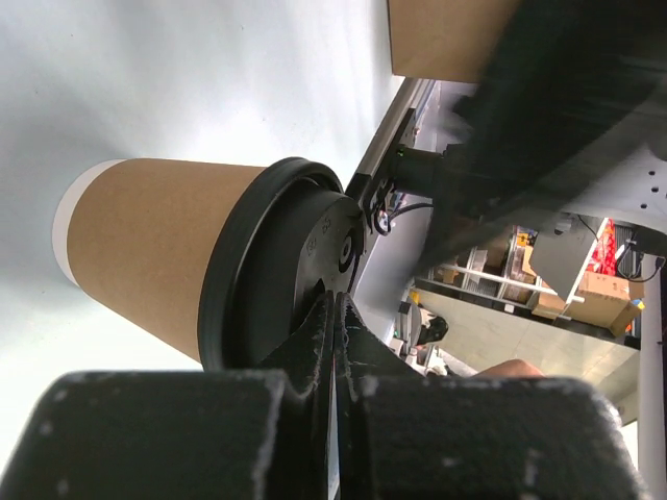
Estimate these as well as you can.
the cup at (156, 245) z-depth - 13 centimeters
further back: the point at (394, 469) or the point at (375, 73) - the point at (375, 73)
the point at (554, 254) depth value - 116 centimeters
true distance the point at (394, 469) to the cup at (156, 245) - 12 centimeters
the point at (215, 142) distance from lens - 23 centimeters
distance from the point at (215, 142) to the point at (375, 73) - 27 centimeters
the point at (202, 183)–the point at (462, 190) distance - 9 centimeters
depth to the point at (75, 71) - 15 centimeters
